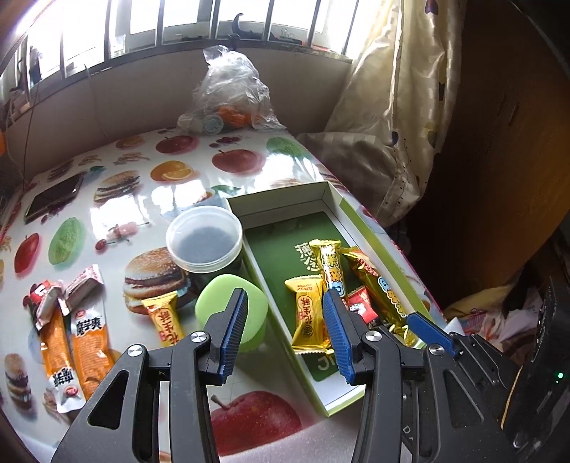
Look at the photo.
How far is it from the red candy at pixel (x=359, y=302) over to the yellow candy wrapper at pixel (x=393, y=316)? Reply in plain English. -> Roughly 0.041 m in a straight line.
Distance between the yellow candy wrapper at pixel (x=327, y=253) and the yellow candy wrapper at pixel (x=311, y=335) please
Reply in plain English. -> That's roughly 0.091 m.
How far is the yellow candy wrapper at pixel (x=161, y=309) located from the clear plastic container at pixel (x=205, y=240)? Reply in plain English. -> They're about 0.077 m apart.
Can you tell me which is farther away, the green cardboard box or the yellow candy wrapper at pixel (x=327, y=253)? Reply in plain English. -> That would be the green cardboard box.
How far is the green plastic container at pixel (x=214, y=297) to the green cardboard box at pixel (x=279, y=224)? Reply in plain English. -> It's about 0.154 m.
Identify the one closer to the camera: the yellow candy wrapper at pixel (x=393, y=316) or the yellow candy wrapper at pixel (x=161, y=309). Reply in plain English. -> The yellow candy wrapper at pixel (x=161, y=309) is nearer the lens.
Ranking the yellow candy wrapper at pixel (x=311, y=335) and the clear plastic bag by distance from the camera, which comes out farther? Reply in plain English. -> The clear plastic bag is the farther one.
